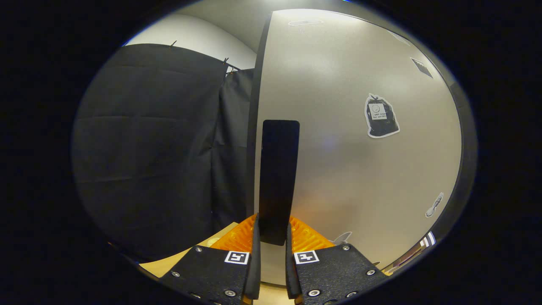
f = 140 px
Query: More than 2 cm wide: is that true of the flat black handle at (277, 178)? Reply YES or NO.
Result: YES
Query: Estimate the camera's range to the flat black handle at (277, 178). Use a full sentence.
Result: The flat black handle at (277, 178) has a depth from the camera of 118 mm.
